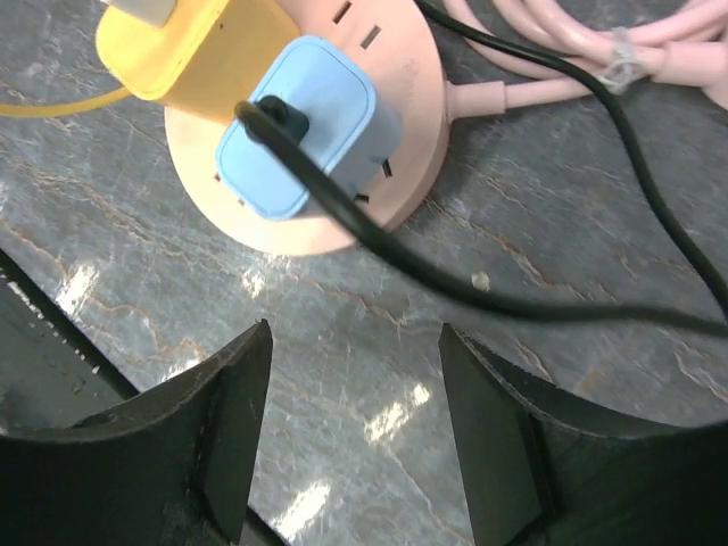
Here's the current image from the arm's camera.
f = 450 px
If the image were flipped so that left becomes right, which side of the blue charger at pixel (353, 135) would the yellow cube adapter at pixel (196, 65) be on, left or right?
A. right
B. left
A
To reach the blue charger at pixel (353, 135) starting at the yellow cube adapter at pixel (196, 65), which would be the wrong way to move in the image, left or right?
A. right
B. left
B
